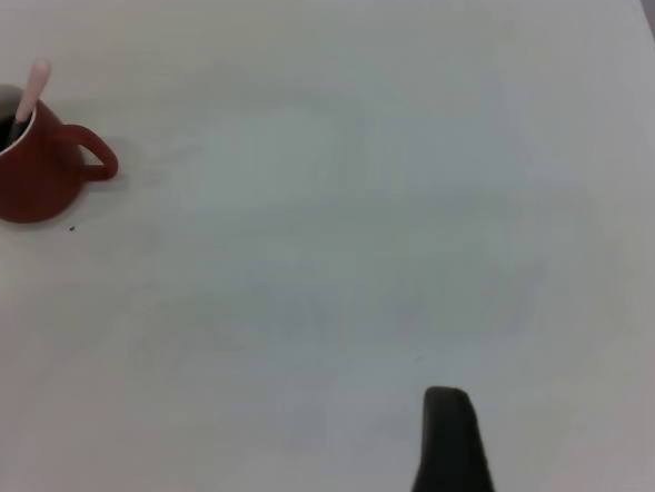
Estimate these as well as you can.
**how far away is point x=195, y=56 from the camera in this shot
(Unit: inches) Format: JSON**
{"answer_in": 26.2}

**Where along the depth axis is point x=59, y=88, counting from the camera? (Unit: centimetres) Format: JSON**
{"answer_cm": 65.6}

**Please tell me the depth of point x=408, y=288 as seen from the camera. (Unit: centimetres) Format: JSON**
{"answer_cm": 52.5}

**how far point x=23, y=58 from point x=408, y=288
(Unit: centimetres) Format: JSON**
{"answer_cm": 45.2}

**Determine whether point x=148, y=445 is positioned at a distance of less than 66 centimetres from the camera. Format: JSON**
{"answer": true}

